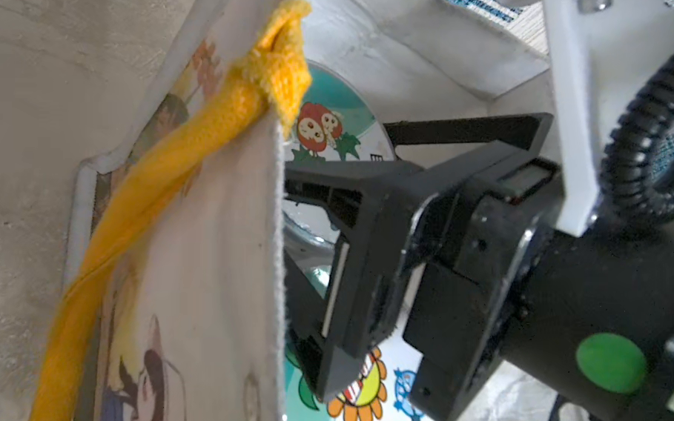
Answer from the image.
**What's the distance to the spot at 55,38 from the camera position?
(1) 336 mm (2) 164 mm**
(1)

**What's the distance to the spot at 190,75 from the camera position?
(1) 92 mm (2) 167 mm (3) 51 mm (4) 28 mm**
(2)

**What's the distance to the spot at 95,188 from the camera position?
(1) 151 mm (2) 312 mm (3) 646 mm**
(2)

